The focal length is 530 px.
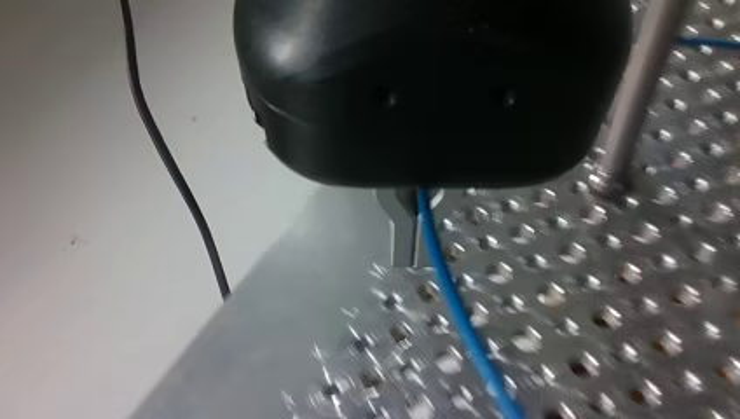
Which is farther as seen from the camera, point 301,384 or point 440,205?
point 440,205

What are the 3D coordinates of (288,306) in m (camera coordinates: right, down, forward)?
(-0.035, 0.032, 0.213)

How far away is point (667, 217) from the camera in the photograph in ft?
0.674

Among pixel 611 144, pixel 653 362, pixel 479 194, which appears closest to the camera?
pixel 653 362

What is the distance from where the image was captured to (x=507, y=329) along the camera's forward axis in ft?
0.632

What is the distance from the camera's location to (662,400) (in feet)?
0.561

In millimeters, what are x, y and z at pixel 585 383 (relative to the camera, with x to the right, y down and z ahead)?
(70, 52, 178)

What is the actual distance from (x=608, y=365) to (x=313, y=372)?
103mm

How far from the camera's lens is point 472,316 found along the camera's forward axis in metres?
0.197

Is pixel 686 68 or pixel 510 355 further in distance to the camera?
pixel 686 68

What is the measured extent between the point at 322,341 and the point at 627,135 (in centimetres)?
13.5

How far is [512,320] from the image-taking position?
0.636ft

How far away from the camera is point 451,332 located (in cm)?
19.5

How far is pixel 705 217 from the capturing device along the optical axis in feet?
0.665

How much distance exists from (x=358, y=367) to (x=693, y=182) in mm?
151

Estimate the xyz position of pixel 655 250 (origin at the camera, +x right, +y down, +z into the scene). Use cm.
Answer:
(10.4, 0.9, 19.9)

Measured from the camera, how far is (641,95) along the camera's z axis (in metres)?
0.175

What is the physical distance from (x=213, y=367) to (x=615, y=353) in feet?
0.477

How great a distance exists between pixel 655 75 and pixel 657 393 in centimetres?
10.2

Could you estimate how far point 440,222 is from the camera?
22.2cm

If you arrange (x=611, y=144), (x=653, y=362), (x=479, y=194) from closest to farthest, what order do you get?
(x=653, y=362)
(x=611, y=144)
(x=479, y=194)

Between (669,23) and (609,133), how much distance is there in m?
0.051

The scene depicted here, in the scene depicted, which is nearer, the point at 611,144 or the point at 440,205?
the point at 611,144
